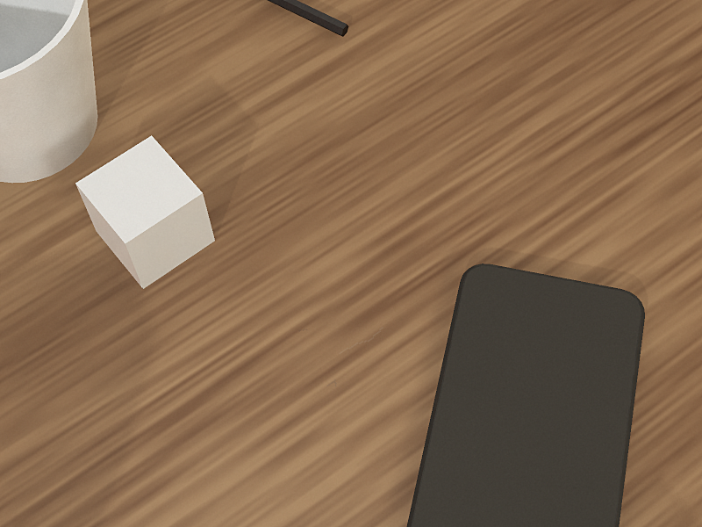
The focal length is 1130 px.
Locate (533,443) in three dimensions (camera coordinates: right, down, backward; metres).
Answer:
(0.066, 0.065, -0.408)

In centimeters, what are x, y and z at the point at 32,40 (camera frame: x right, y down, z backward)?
(-14.1, -9.8, -49.6)

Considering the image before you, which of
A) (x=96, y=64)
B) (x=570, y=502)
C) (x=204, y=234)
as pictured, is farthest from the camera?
(x=96, y=64)

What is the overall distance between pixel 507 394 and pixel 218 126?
17.7 centimetres

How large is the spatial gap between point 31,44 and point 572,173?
0.243 m

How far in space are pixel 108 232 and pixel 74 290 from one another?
3.1 cm

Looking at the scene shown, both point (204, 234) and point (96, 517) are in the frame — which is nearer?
point (96, 517)

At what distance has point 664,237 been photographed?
1.508 feet

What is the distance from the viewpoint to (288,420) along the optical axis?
42.5cm

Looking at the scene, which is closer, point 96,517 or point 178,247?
point 96,517

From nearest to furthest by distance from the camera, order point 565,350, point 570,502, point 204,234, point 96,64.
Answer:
1. point 570,502
2. point 565,350
3. point 204,234
4. point 96,64

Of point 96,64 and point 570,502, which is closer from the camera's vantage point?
point 570,502

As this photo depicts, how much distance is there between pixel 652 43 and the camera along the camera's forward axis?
510 mm

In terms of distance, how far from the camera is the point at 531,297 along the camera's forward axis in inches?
17.26

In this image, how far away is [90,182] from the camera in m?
0.438

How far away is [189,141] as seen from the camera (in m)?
0.491

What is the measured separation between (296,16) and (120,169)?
0.132 m

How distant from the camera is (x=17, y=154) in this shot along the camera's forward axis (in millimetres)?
459

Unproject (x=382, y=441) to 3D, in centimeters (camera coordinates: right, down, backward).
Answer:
(1.2, 6.6, -41.9)

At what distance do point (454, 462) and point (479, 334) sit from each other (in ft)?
0.172

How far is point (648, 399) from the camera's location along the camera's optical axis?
1.393ft

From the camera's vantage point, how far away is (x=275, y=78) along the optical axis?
19.95 inches

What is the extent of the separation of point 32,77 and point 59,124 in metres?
0.039
